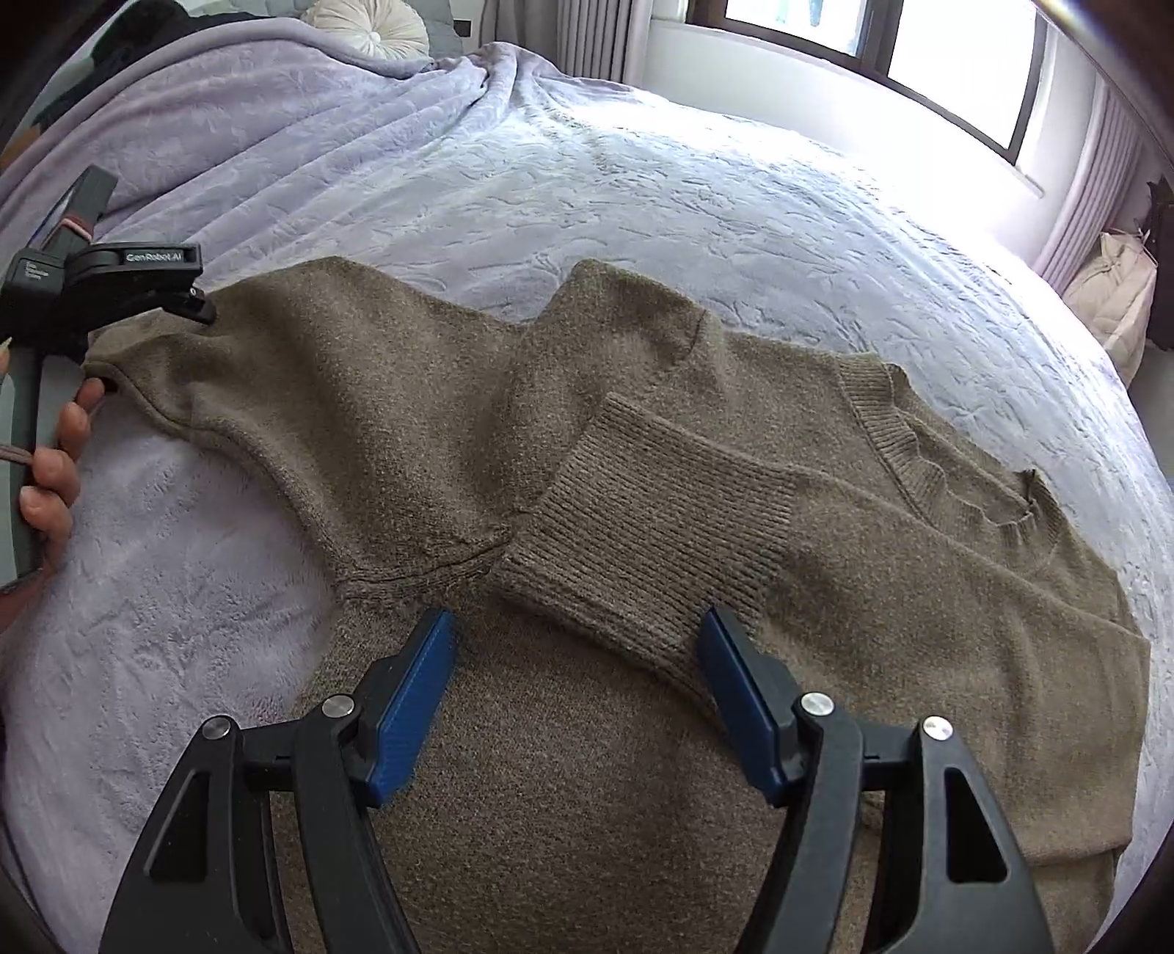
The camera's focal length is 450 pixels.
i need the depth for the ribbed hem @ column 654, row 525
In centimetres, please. 13.2 centimetres from the camera.
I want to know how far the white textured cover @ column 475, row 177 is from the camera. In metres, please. The white textured cover @ column 475, row 177 sits about 0.353 metres away.
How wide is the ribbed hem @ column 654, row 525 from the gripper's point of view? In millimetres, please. About 72 millimetres, judging by the image.
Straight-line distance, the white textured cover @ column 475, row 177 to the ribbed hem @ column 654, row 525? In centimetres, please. The distance is about 41.5 centimetres.
